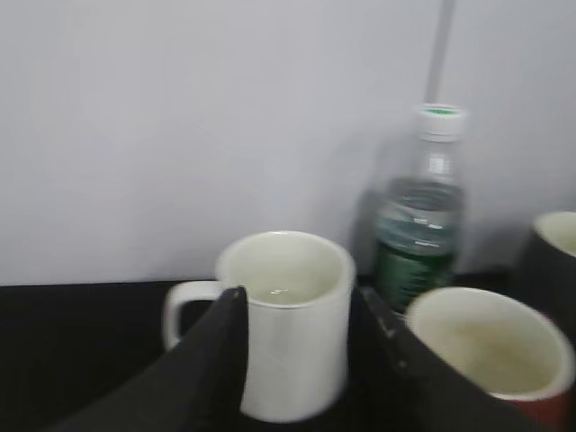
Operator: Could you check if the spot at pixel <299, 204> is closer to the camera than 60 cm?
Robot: yes
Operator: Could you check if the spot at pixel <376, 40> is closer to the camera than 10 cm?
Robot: no
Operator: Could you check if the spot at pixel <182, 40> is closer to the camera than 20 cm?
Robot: no
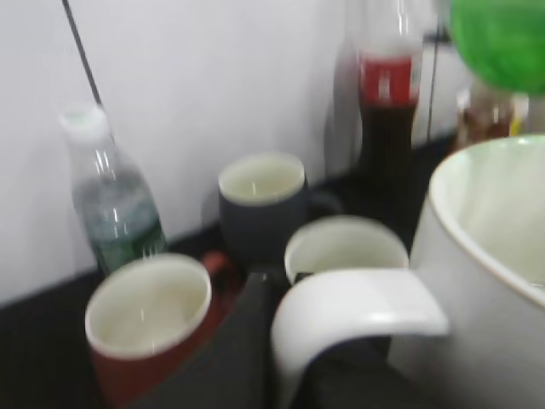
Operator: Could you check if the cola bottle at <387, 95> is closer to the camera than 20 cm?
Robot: no
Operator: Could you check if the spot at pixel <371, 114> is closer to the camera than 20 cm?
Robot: no
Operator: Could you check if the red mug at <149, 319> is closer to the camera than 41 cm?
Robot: yes
